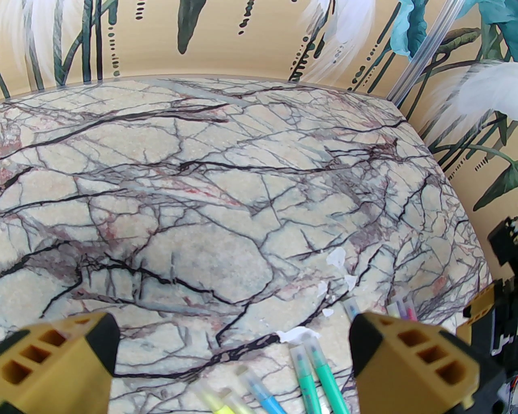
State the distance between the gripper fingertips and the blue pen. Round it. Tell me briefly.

roughly 18 centimeters

